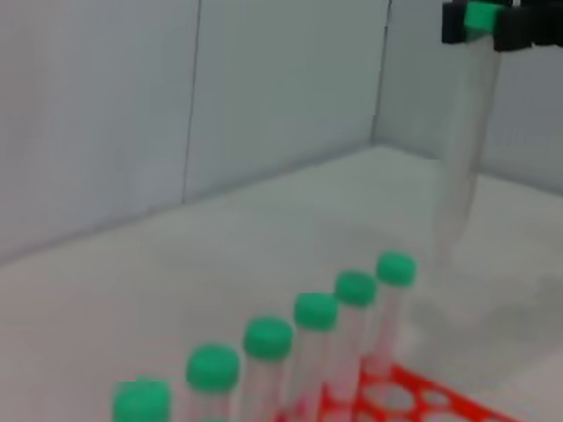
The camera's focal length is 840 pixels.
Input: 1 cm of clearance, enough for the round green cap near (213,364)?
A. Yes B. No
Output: B.
